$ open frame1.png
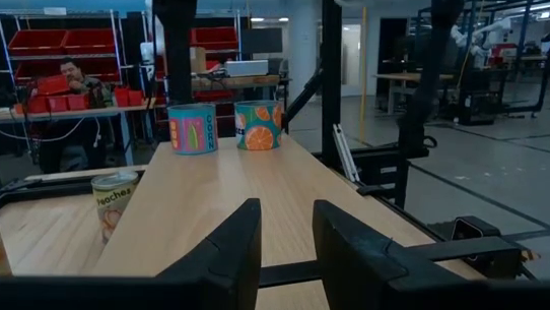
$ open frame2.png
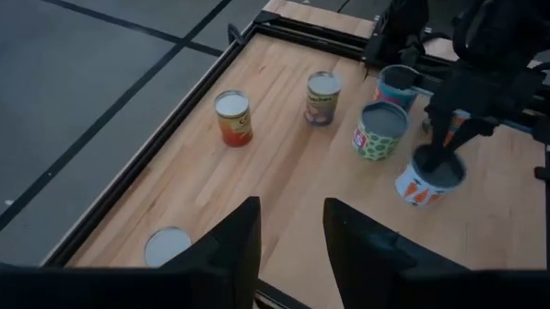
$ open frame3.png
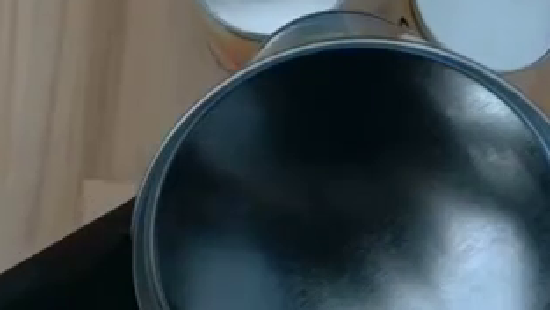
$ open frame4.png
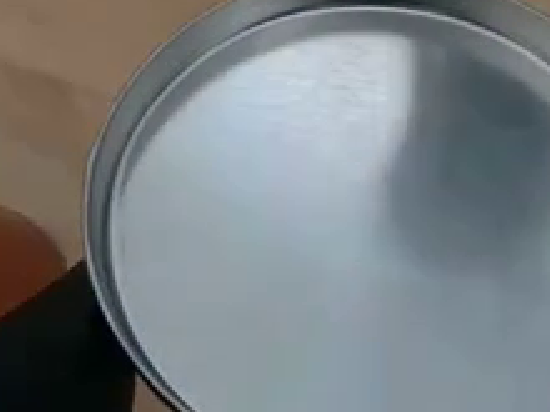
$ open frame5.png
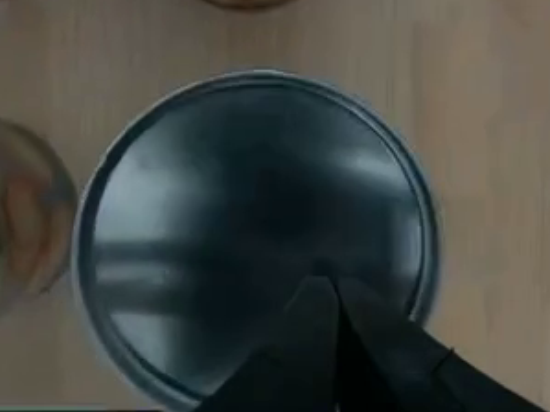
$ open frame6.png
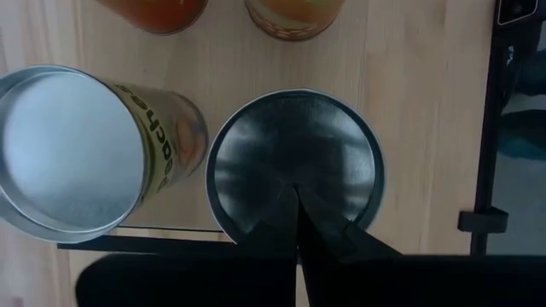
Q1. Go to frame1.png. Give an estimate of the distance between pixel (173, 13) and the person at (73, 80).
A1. 2.71 metres

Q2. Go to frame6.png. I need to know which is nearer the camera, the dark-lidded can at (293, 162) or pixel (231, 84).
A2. The dark-lidded can at (293, 162)

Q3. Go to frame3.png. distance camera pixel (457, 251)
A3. 0.09 metres

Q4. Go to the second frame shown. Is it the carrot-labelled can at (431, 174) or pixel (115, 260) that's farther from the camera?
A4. Pixel (115, 260)

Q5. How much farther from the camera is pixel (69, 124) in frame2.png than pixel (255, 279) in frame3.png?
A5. 1.71 metres

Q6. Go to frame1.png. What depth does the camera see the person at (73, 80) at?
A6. 2.78 metres

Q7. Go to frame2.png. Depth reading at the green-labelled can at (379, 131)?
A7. 0.40 metres

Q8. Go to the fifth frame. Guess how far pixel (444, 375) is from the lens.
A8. 0.07 metres

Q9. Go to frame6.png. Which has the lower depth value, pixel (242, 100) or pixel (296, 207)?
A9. Pixel (296, 207)

